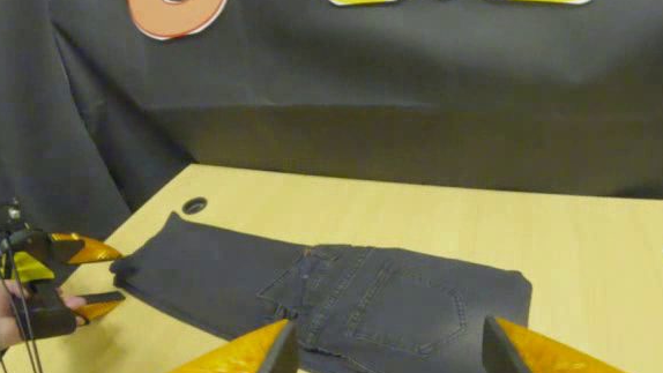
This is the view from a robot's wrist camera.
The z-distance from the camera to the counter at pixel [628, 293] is 0.353 meters.
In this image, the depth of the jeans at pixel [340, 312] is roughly 0.402 meters.
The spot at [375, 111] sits 0.549 meters from the camera.
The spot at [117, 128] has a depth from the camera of 0.787 meters.
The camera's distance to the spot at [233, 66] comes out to 0.583 meters.
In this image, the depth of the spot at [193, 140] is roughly 0.758 meters.
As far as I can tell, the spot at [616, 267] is 0.396 meters from the camera.
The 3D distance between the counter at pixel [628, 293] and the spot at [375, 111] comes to 0.478 meters.
